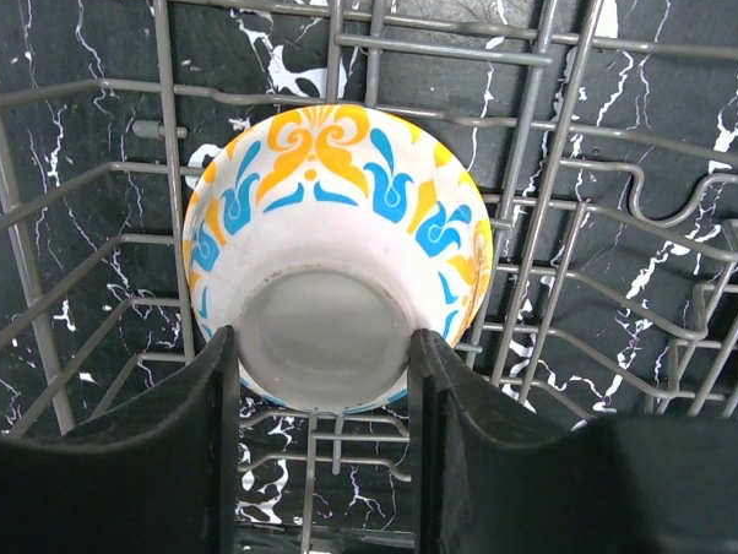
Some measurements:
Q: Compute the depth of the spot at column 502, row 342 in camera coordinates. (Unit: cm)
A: about 21.7 cm
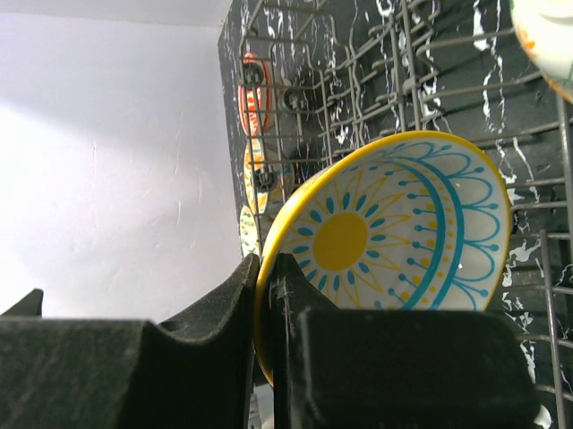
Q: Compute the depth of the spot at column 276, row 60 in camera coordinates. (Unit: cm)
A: about 54.8 cm
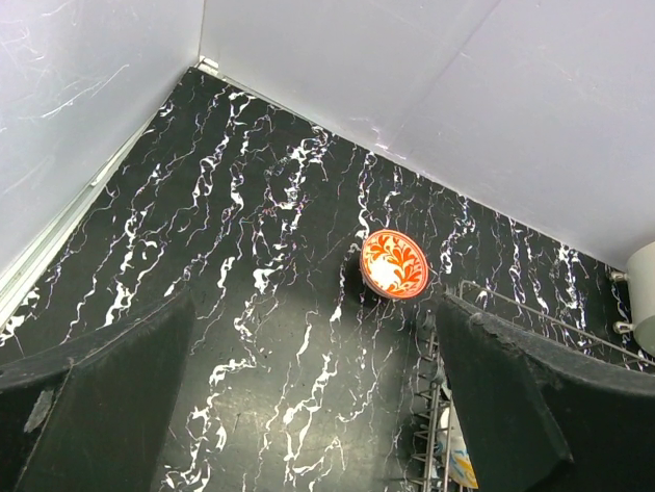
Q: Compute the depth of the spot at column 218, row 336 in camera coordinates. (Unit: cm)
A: about 53.8 cm
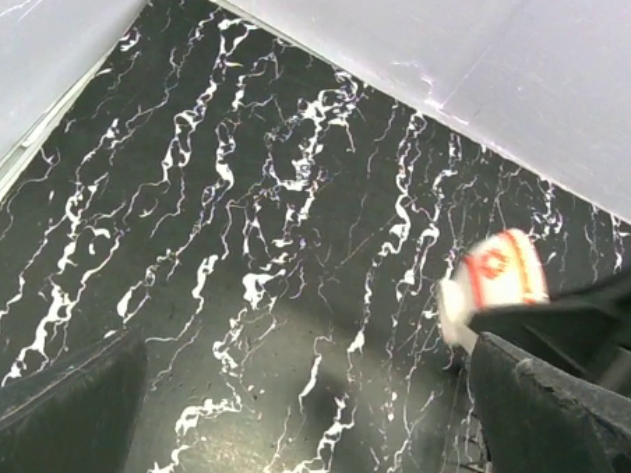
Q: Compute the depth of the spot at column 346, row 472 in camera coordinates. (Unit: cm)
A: about 51.7 cm
